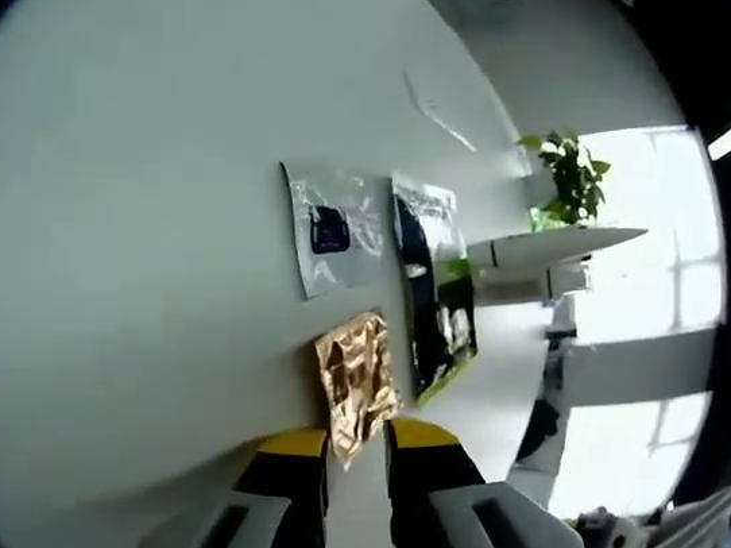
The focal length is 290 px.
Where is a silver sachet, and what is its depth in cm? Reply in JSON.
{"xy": [333, 230], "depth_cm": 13.9}
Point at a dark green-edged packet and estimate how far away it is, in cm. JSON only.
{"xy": [436, 296], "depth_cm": 20.1}
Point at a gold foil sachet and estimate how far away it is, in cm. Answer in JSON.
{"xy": [356, 382], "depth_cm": 13.3}
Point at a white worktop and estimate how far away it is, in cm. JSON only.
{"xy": [126, 304], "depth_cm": 6.9}
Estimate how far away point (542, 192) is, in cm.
82.8
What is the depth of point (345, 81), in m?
0.158
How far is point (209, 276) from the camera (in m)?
0.092
